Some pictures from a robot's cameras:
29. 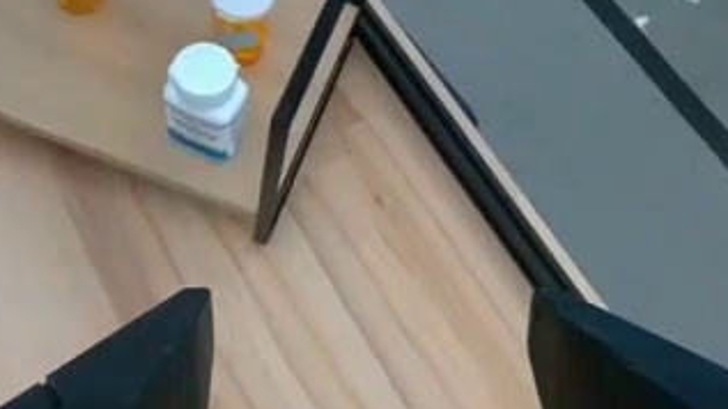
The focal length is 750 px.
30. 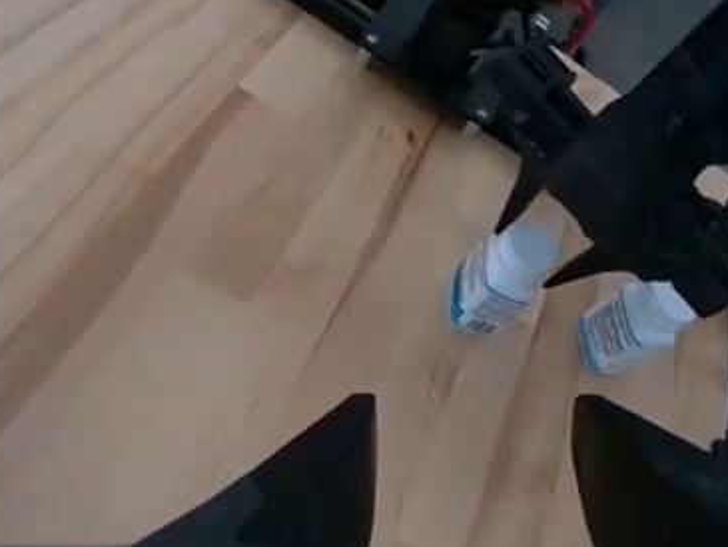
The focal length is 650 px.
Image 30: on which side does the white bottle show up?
right

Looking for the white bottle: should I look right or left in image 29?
left

